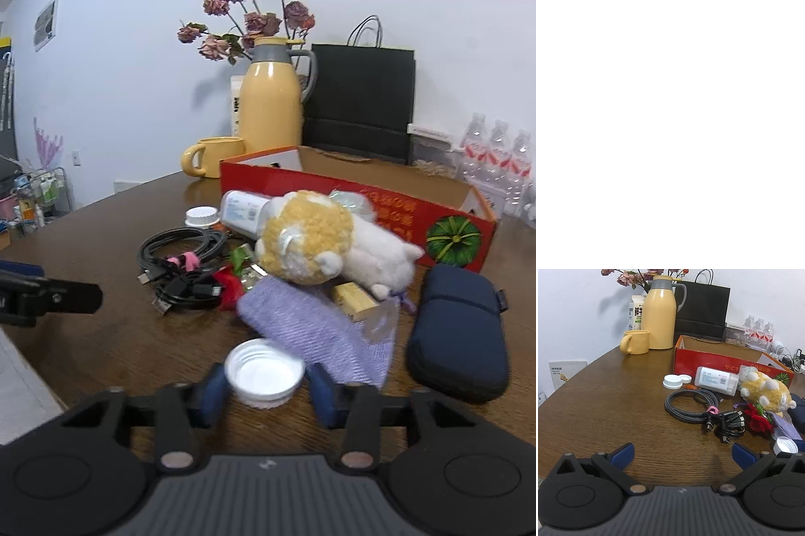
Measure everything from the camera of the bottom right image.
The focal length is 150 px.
- the white bottle at x=716, y=381 end-to-end length (cm): 8
- less depth (the white lid at x=785, y=447 vs the yellow plush toy at x=765, y=392): white lid
- farther one between the white bottle at x=716, y=381 and the red flower at x=759, y=422: white bottle
- the white bottle at x=716, y=381_width (cm): 4
- depth at the yellow jug at x=659, y=314 (cm): 49
